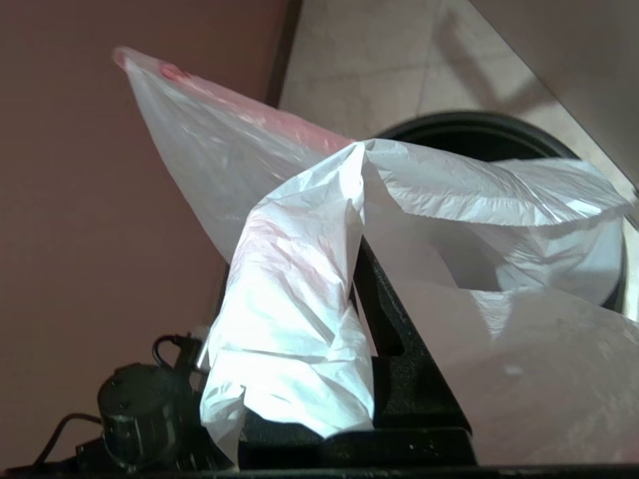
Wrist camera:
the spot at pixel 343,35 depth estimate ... 77.0cm
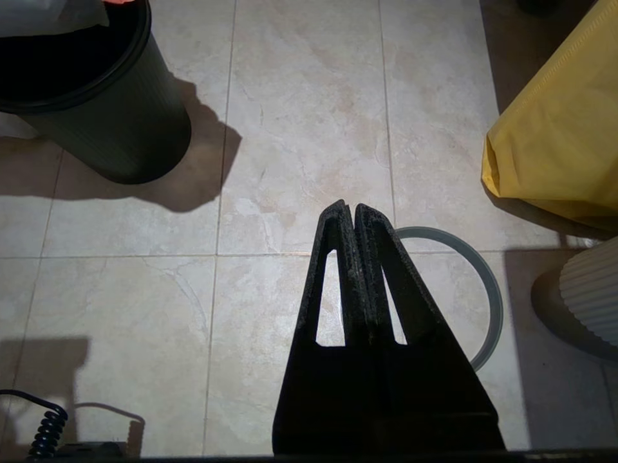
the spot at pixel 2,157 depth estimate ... 76.2cm
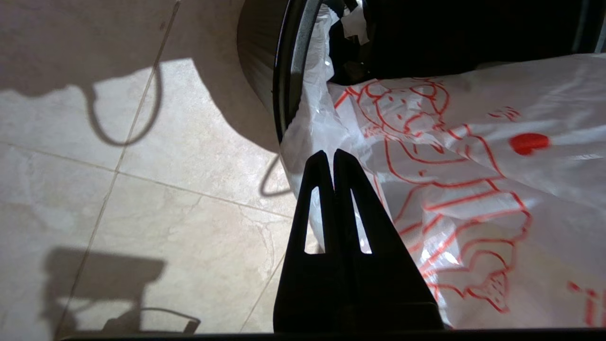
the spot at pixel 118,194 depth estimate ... 42.3cm
